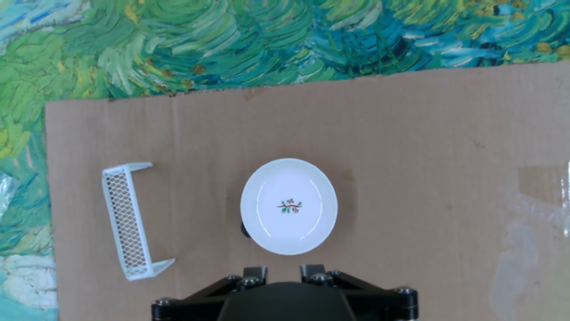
how wide the plate located at (289, 205) is? A rough figure will do.
Answer: around 4 inches
Can you tell how far the plate located at (289, 205) is from the camera? A rough figure will do.
Answer: around 17 inches
